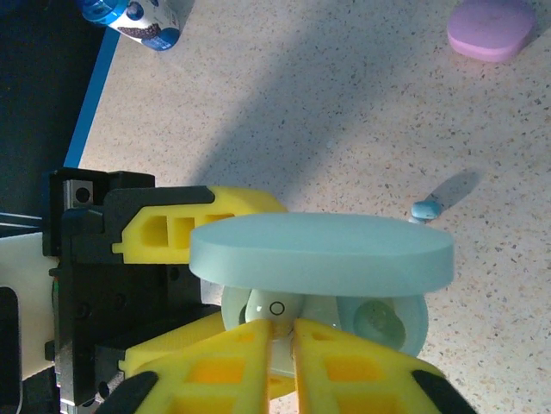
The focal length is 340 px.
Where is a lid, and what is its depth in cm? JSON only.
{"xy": [308, 254], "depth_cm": 6.1}
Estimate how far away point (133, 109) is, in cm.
52.2
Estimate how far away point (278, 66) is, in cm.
38.4
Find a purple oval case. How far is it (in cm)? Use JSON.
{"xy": [488, 30], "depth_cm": 25.0}
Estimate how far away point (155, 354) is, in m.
0.111
